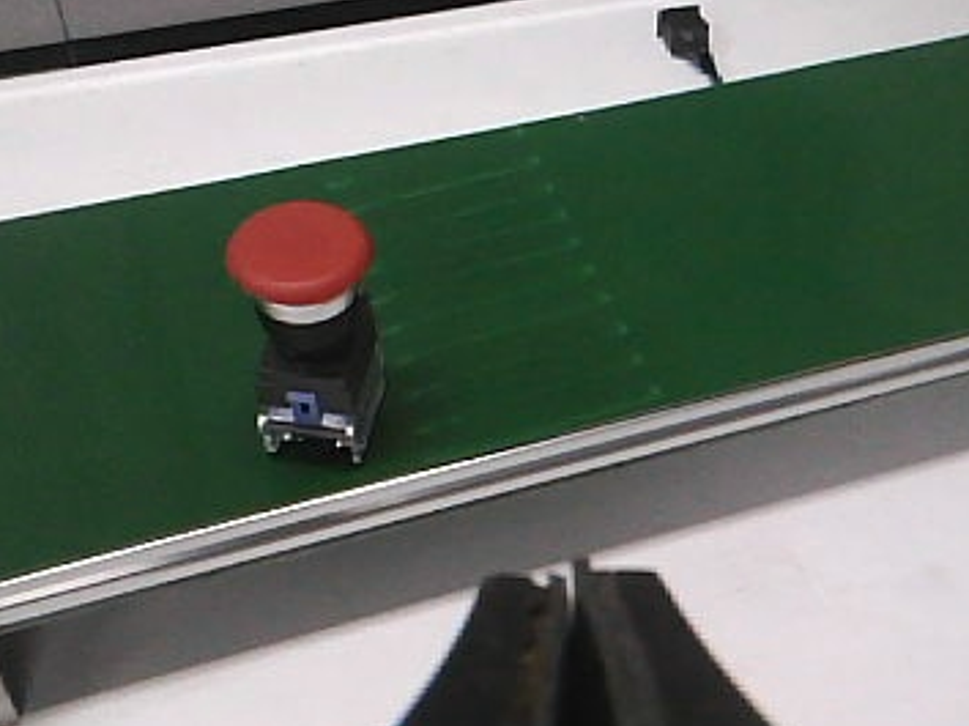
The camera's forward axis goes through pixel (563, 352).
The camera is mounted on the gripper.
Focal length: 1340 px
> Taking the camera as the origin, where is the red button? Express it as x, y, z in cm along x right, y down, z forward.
(-6.7, -2.6, 34.2)
